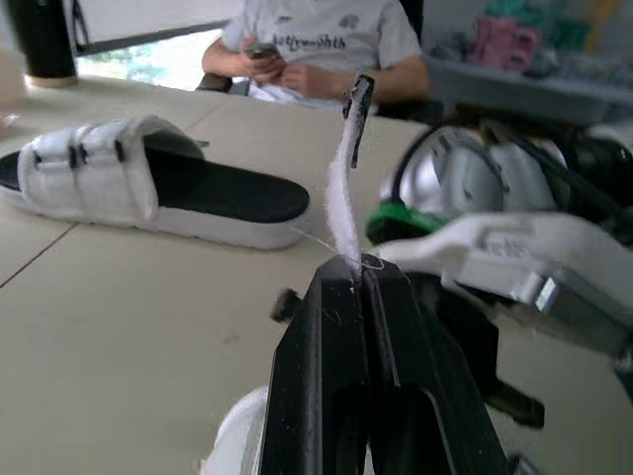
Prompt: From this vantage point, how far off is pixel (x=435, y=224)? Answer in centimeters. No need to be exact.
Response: 17 cm

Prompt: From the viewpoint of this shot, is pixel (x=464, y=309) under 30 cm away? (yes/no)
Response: Yes

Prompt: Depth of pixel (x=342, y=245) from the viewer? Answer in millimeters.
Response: 95 mm

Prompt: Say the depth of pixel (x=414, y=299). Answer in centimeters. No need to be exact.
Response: 7 cm

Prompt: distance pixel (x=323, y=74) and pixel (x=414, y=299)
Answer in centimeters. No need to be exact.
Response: 88 cm

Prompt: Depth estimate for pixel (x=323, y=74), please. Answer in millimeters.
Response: 865 mm

